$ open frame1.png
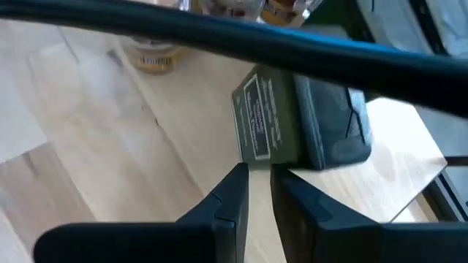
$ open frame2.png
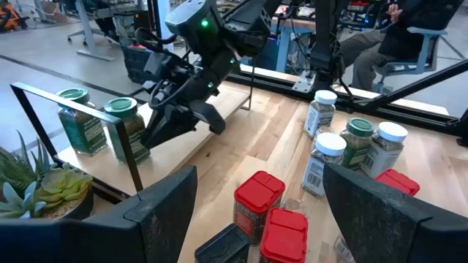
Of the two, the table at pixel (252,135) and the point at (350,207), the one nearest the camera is the point at (350,207).
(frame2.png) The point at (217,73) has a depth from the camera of 15.1 inches.
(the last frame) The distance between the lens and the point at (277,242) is 10.0 inches.
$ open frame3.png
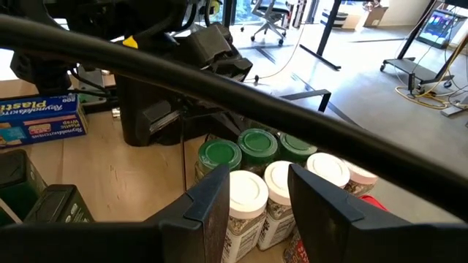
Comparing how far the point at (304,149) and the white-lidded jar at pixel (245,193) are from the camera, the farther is the point at (304,149).
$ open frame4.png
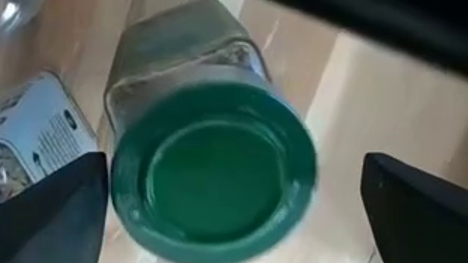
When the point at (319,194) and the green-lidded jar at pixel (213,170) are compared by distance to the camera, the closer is the green-lidded jar at pixel (213,170).
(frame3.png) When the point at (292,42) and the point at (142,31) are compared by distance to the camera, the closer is the point at (142,31).
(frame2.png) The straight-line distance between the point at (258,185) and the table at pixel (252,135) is 9.7 inches.
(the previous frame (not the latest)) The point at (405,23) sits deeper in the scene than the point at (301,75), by 72.7 inches.
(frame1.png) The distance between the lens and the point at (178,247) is 1.4 inches.
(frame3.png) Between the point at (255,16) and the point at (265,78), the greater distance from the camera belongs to the point at (255,16).
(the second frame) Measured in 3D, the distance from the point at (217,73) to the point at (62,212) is 11.3 inches.
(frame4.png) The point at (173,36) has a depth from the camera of 5.8 inches.
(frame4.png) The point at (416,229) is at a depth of 3.5 inches.
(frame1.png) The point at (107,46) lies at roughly 7.7 inches from the camera.
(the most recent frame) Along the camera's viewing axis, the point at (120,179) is 4.1 inches out.
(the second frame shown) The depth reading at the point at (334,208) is 3.7 inches.
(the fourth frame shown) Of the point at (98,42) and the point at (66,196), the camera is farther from the point at (98,42).
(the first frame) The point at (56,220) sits 6.6 inches from the camera.
